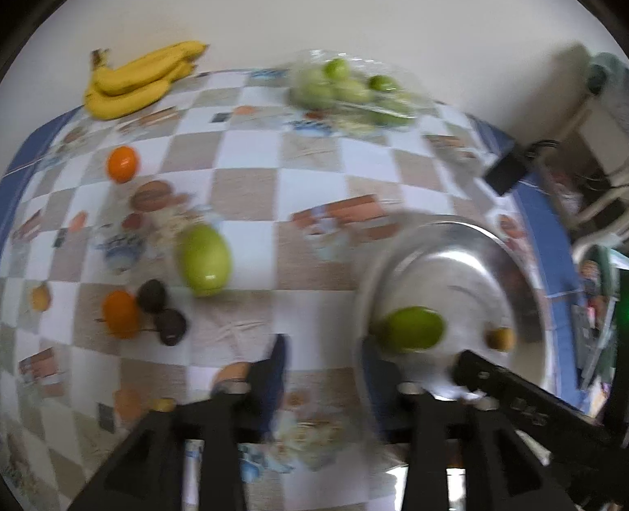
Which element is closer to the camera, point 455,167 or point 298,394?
point 298,394

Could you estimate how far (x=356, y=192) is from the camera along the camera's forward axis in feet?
0.800

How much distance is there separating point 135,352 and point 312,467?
6.52 inches

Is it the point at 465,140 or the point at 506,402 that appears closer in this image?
the point at 506,402

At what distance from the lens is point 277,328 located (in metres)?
0.181

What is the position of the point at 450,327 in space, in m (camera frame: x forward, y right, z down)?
(0.200, 0.125, 0.065)

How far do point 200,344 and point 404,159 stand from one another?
295mm

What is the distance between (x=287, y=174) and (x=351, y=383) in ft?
0.649

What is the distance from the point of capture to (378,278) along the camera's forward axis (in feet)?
0.594

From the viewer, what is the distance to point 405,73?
1.014ft

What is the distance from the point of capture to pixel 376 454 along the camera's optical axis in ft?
0.483

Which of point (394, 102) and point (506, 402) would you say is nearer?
point (506, 402)

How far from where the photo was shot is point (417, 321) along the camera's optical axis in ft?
0.540

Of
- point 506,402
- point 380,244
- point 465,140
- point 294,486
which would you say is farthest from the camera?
point 465,140

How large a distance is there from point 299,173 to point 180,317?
17.1cm

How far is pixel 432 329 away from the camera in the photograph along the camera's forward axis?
0.162 metres

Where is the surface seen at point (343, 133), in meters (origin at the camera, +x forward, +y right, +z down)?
(0.280, 0.035, -0.150)

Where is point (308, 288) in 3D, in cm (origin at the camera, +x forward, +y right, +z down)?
(19.7, -0.5, 2.6)

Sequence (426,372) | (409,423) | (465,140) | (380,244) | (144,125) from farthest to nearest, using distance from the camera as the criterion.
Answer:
(465,140) → (144,125) → (380,244) → (426,372) → (409,423)

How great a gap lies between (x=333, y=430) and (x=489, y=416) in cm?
13.6

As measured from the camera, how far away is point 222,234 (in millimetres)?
205

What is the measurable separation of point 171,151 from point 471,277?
357 millimetres

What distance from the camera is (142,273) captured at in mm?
180
